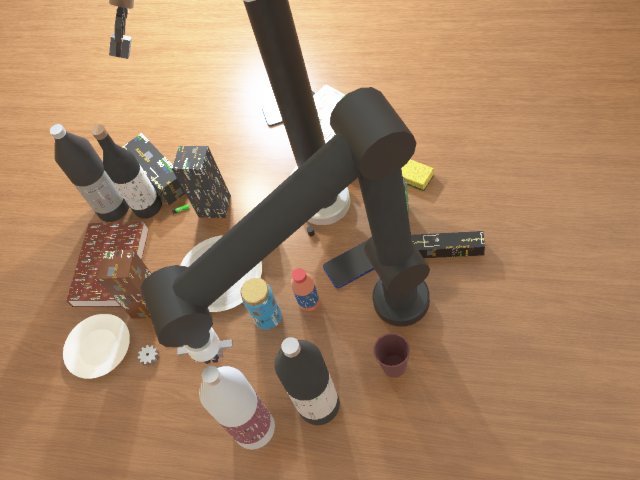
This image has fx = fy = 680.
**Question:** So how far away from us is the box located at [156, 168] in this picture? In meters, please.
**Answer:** ~1.73m

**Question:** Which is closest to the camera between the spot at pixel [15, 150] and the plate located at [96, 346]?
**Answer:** the plate located at [96, 346]

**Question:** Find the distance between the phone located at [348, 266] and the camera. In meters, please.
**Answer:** ~1.56m

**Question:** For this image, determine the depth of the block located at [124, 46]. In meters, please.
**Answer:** ~1.52m

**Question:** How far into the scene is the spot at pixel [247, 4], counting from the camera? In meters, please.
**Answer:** ~1.14m

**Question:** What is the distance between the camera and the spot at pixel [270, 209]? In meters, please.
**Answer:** ~1.04m

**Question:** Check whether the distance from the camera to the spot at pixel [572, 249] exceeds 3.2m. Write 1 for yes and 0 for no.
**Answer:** 0

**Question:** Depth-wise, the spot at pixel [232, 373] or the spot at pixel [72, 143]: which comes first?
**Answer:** the spot at pixel [232, 373]

